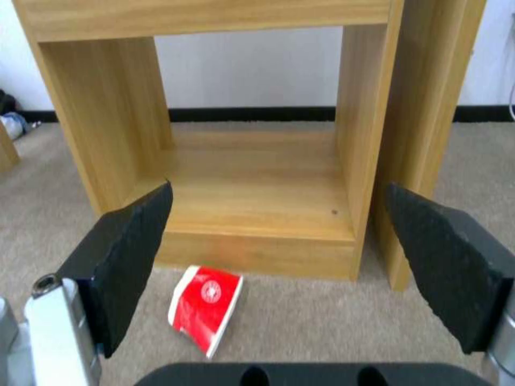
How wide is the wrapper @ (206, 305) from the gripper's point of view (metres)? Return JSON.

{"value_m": 0.117}

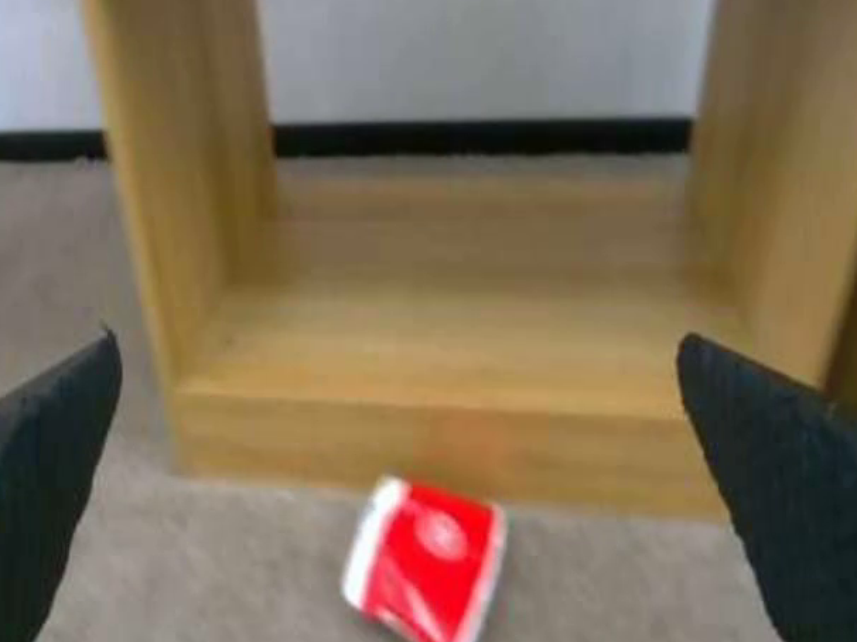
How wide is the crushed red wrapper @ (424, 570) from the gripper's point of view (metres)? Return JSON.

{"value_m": 0.127}

